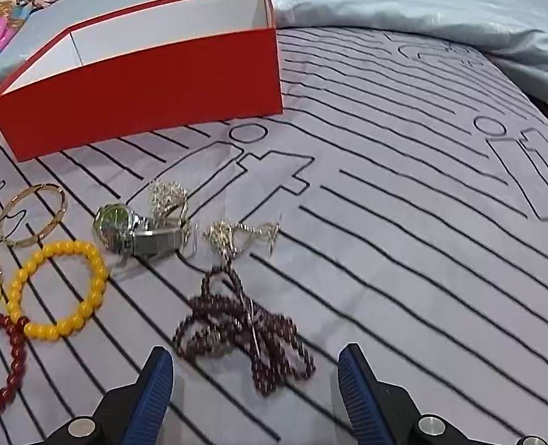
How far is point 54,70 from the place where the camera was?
1.000 feet

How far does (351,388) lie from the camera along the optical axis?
0.100m

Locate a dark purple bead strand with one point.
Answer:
(244,340)

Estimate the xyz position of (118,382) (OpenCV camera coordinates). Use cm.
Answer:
(-6.5, 6.6, 13.5)

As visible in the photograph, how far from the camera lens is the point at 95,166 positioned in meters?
0.235

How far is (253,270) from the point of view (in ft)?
0.553

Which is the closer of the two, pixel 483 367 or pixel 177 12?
pixel 483 367

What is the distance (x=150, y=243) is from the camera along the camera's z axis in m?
0.178

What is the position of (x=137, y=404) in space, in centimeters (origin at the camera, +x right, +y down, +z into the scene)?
(-3.5, 4.6, 8.1)

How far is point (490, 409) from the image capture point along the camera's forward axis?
114 millimetres

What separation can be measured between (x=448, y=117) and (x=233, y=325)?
213 mm

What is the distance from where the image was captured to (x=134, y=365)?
141 millimetres

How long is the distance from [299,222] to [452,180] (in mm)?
96

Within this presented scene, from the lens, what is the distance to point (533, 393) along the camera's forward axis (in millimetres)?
114

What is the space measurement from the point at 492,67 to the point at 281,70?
238 mm

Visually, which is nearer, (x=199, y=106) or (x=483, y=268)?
(x=483, y=268)

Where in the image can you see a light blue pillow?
(432, 0)

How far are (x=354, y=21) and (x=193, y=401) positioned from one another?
40.4cm

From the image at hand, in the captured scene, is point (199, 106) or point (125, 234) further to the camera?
point (199, 106)
